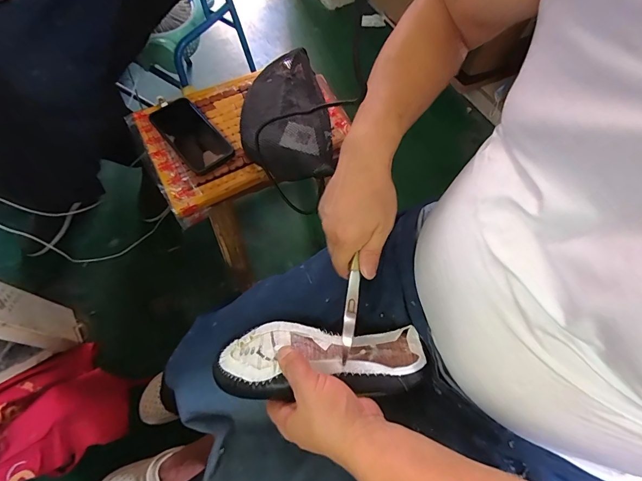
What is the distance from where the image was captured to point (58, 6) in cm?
63.0

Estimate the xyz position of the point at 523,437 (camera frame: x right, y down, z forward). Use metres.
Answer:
(0.185, 0.180, 0.321)

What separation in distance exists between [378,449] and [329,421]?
43 millimetres

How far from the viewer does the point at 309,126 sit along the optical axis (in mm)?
584

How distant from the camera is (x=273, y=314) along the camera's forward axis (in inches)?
17.22

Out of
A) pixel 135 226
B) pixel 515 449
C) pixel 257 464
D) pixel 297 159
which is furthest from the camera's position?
pixel 135 226

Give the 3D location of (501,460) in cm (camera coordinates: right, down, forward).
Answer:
(16.8, 20.4, 32.9)

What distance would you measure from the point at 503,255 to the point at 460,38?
247mm

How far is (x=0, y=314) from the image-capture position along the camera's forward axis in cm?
66.7

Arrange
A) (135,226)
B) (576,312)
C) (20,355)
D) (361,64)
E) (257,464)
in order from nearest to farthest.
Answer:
(576,312)
(257,464)
(20,355)
(135,226)
(361,64)

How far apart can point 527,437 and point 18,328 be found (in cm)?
84.8

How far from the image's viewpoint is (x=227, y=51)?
129.5cm

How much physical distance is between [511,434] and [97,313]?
0.940 metres

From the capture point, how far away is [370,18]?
4.489 ft

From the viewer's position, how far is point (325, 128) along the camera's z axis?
1.917 feet

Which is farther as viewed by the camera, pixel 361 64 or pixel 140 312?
pixel 361 64

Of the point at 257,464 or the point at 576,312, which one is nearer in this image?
the point at 576,312

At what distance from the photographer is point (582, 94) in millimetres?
205

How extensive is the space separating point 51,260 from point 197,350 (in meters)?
0.737

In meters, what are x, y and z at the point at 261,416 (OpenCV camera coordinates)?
(-0.071, 0.213, 0.442)

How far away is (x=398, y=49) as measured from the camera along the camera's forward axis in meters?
0.359

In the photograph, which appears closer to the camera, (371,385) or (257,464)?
(371,385)

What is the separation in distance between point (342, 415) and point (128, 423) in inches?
30.15
